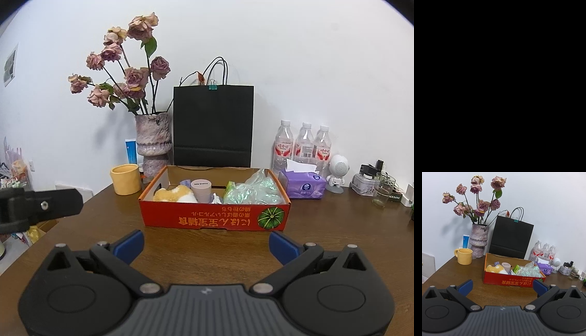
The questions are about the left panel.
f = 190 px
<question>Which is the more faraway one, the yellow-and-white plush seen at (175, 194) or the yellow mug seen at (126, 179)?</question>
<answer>yellow mug</answer>
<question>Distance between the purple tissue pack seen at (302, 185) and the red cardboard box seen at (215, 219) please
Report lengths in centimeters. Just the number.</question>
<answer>30.7</answer>
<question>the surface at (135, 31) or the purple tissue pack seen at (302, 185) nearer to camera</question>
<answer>surface at (135, 31)</answer>
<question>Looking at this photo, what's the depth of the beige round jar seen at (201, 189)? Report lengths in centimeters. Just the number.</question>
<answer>50.2</answer>
